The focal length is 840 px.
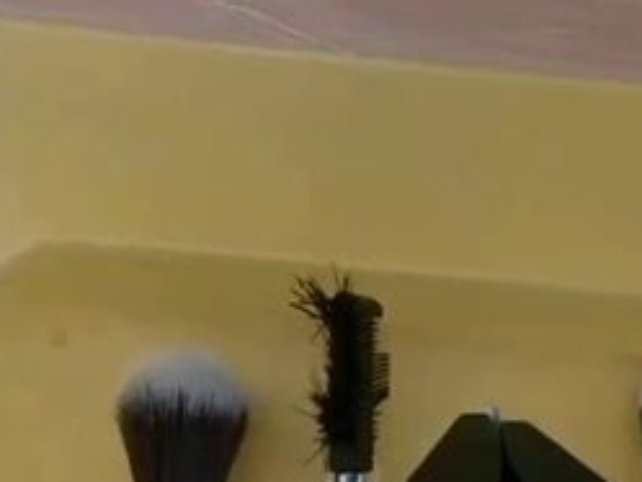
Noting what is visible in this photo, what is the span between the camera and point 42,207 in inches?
6.55

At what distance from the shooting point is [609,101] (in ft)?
0.530

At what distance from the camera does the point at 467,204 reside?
6.25 inches

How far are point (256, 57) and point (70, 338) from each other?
0.065 m

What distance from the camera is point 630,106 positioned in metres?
0.161

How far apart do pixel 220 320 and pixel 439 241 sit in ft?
0.142

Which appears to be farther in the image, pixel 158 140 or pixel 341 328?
pixel 158 140

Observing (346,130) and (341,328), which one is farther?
(346,130)

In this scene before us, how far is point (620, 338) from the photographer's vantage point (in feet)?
0.489

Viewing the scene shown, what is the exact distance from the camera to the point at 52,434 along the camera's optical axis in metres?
0.155

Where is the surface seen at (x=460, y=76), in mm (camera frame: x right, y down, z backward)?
(28, -32, -166)

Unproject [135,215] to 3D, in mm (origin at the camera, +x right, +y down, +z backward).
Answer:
(-34, -5, -164)

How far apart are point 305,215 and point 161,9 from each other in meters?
0.052

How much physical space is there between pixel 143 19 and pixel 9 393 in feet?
0.252

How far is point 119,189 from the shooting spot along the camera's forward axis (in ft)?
0.544

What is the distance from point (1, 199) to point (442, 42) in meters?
0.090

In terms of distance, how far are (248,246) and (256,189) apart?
0.011 meters

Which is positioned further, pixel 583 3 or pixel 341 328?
pixel 583 3

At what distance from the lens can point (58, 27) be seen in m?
0.176

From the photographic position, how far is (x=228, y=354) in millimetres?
155

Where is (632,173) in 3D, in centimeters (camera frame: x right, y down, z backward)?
(6.0, -1.3, -15.7)
